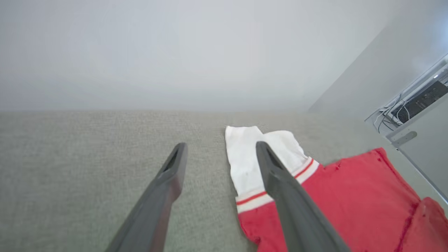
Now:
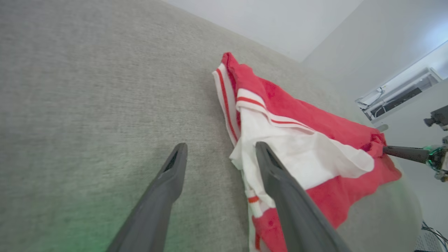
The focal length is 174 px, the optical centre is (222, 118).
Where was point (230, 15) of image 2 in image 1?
[258, 94]
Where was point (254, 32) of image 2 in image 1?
[284, 100]
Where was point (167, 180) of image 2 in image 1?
on the gripper
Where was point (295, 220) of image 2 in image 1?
on the gripper
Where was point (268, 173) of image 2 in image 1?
on the gripper
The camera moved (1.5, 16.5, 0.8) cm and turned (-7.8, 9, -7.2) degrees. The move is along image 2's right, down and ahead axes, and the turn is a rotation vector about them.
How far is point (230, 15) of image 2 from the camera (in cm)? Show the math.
Same point in image 1: (258, 94)
Lens distortion: small
Without the rotation = (258, 94) rotated by (7.8, -9, 7.2) degrees = (235, 73)
Shift in y = 73 - 15 = 58 px
Pixels from centre = 73 - 118 = -45 px
Depth = (focal length × move down - pixels from centre × move ahead) / shift = (174 × 16.5 - (-45) × 0.8) / 58 = (2871 - (-36)) / 58 = 2907 / 58 = 50.1 cm
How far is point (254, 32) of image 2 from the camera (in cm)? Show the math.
Same point in image 1: (284, 100)
Lens distortion: small
Without the rotation = (284, 100) rotated by (7.8, -9, 7.2) degrees = (259, 83)
Shift in y = 83 - 32 = 51 px
Pixels from centre = 83 - 118 = -35 px
Depth = (focal length × move down - pixels from centre × move ahead) / shift = (174 × 16.5 - (-35) × 0.8) / 51 = (2871 - (-28)) / 51 = 2899 / 51 = 56.8 cm
